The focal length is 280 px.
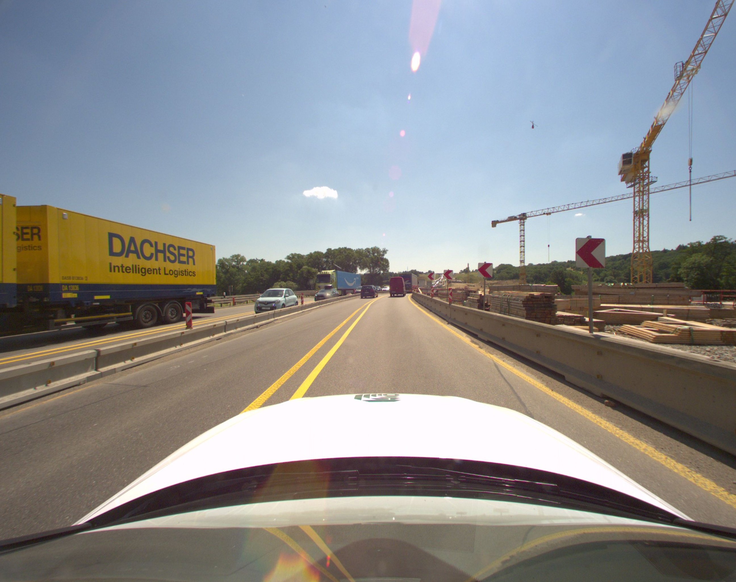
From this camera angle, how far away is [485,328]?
321 inches

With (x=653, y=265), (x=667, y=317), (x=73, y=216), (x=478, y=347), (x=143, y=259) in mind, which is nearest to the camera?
(x=478, y=347)

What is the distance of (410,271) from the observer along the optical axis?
5664cm

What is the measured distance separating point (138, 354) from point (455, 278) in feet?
43.9

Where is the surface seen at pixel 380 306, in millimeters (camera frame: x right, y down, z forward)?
(543, 1294, 21423)

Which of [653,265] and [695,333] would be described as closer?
[695,333]

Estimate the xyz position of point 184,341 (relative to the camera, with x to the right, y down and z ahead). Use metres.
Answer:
(-4.78, 1.31, 6.99)

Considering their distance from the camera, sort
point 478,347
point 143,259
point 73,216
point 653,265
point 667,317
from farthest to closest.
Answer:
point 653,265 → point 667,317 → point 143,259 → point 73,216 → point 478,347

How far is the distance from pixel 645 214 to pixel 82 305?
73331 mm

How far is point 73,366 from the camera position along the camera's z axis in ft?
14.6

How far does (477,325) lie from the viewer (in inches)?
352

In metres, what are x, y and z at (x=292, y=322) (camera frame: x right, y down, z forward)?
(-3.70, 1.49, 12.61)

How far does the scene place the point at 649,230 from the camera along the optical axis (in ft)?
163

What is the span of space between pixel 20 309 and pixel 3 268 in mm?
2817

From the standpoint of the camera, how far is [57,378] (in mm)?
4218

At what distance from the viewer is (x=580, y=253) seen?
4.68 m

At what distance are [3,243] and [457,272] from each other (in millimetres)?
15987

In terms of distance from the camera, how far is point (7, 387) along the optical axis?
3653 millimetres

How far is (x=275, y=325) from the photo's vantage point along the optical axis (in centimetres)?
1154

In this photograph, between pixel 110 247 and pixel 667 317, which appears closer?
pixel 110 247

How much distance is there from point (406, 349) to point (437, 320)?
6051 mm

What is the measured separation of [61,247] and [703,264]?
10539 cm

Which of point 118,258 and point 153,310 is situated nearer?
point 118,258
